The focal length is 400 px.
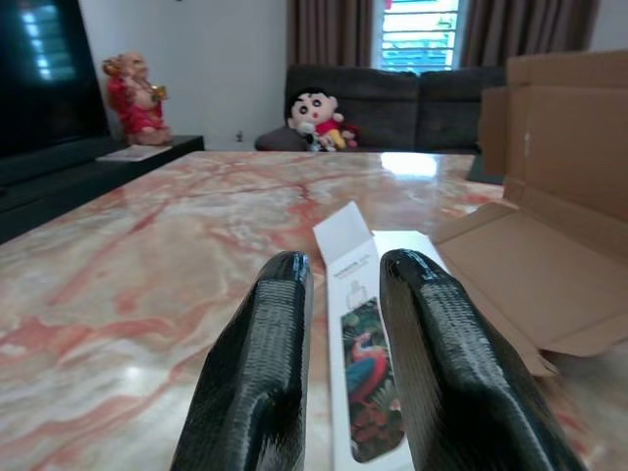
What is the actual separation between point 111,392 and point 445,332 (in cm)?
28.3

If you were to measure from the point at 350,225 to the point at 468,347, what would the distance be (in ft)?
1.245

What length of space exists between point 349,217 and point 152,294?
0.219 meters

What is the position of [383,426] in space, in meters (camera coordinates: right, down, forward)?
(0.035, 0.102, 0.209)

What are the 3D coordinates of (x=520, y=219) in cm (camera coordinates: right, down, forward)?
(21.1, -1.4, 41.1)

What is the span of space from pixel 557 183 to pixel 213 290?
34.7 cm

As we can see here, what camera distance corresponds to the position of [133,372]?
29.1 cm

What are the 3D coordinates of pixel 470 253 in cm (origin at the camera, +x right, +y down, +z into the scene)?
(14.6, 1.9, 37.9)

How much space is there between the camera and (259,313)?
68 millimetres

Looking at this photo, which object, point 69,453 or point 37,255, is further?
point 37,255

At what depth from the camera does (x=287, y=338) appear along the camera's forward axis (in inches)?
2.50

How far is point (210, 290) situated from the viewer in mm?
393

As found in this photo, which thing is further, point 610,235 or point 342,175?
point 342,175

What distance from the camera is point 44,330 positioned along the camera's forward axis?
0.342m

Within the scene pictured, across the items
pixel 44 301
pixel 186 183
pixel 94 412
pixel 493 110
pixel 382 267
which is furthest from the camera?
pixel 186 183

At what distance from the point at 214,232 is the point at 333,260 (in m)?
0.191

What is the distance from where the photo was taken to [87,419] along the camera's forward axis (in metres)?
0.254

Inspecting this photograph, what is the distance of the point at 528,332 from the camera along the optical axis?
0.922ft

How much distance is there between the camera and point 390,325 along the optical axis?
9.4 centimetres

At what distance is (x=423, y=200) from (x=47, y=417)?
53.1 centimetres

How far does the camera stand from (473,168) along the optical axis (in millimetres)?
740

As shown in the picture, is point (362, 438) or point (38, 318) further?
point (38, 318)

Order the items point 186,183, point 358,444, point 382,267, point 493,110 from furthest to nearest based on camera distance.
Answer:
point 186,183, point 493,110, point 358,444, point 382,267
